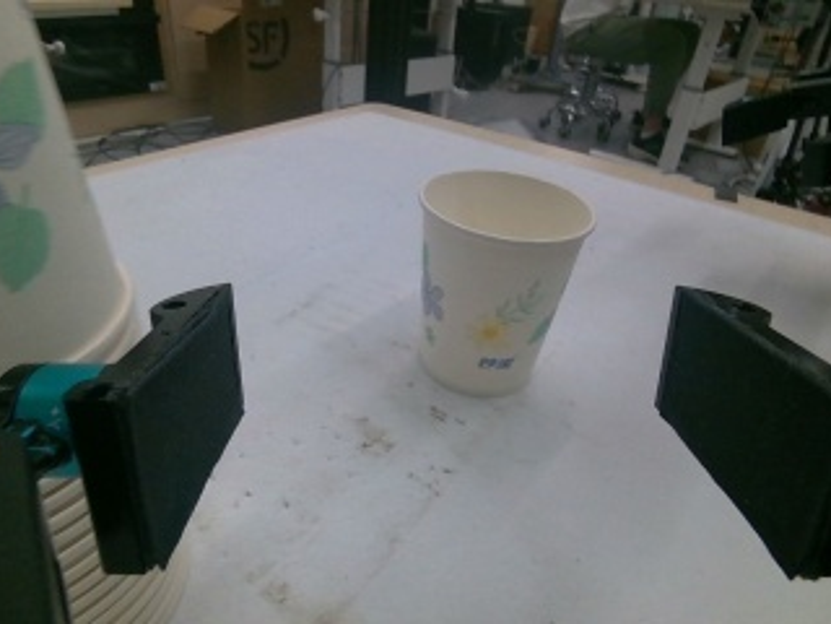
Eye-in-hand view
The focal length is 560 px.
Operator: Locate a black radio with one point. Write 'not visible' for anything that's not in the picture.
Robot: not visible
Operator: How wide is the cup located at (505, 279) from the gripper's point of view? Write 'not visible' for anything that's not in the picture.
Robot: Something like 0.056 m.
